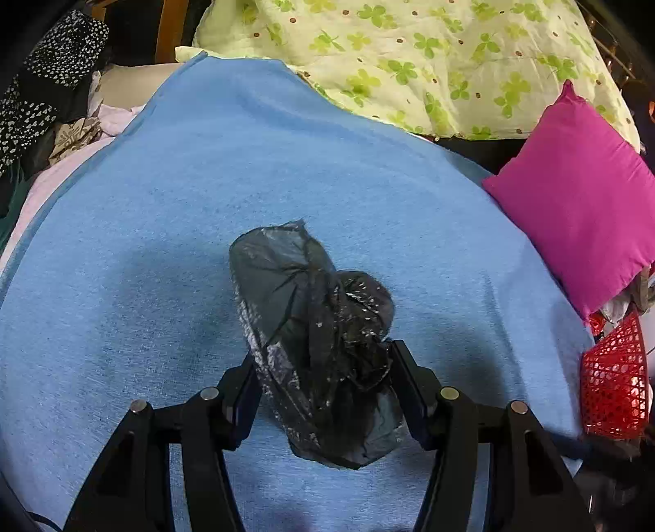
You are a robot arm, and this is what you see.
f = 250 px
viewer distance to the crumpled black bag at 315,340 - 3.6 inches
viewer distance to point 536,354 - 8.2 inches
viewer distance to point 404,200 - 11.2 inches
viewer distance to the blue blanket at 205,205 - 7.9 inches
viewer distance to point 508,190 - 15.4 inches
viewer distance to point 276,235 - 4.4 inches
